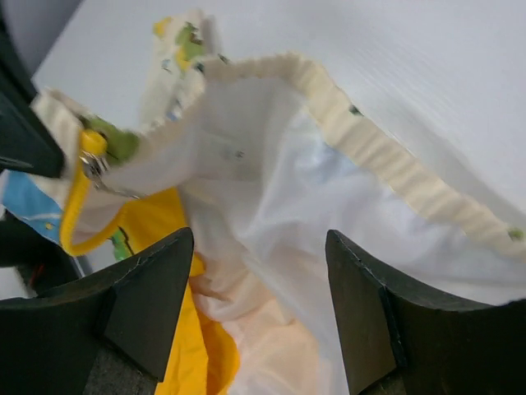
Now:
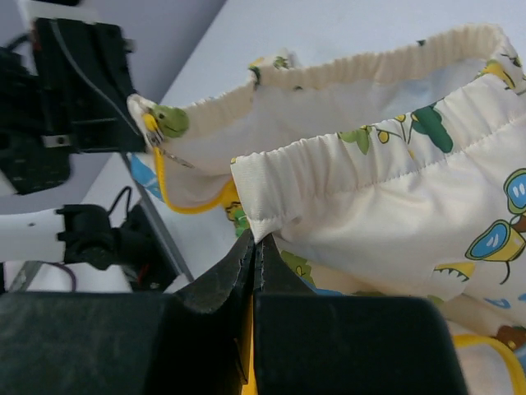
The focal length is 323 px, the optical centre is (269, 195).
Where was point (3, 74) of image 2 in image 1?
moved
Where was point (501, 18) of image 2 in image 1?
[514, 14]
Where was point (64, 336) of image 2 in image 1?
on the gripper
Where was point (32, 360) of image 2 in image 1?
on the gripper
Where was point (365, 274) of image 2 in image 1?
out of view
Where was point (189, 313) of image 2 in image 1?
on the gripper
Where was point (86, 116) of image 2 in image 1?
out of view
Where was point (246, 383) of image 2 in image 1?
on the gripper
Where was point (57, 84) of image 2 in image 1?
moved
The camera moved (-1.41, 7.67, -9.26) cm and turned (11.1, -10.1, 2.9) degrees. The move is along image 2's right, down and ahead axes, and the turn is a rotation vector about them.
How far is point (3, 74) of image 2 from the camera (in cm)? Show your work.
Match in image 1: it moved, so can't triangulate
Estimated depth: about 23.0 cm
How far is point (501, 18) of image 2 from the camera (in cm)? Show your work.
Match in image 1: (514, 14)
Lens distortion: small
With the camera's turn undone = (514, 14) rotated by (-11.1, 10.1, -2.9) degrees = (578, 54)
Parallax in x = 578 - 501 = 77 px
Pixels from centre = 578 - 269 = 309 px
Depth = (focal length * move right - pixels from centre * move ahead) / parallax = (323 * (-1.41) - 309 * (-9.26)) / 77 = (-455.43 - (-2861.34)) / 77 = 2405.91 / 77 = 31.2 cm
